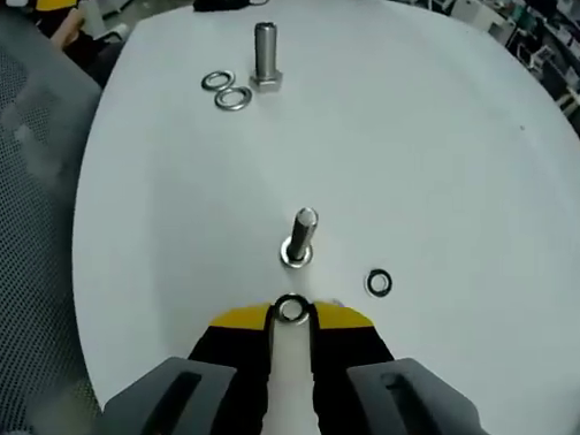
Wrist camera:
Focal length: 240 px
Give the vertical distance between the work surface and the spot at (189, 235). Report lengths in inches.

roughly 0.0 in

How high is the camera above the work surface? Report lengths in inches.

roughly 5.9 in

